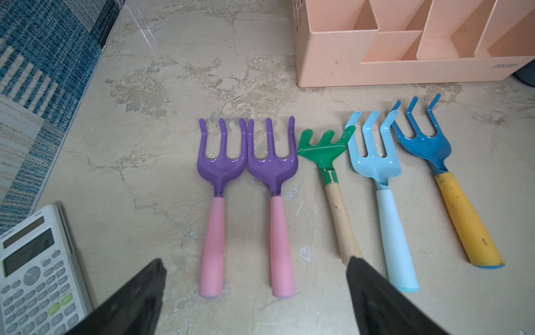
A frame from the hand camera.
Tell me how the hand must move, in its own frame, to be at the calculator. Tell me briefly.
239 mm left, 136 mm down and 57 mm forward.
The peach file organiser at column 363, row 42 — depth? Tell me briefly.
Maybe 238 mm.
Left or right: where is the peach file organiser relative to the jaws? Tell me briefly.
I'd say right.
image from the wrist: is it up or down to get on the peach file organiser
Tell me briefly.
I'd say up.
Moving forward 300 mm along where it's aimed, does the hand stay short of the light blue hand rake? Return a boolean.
False
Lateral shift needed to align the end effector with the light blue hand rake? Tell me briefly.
166 mm right, roughly.
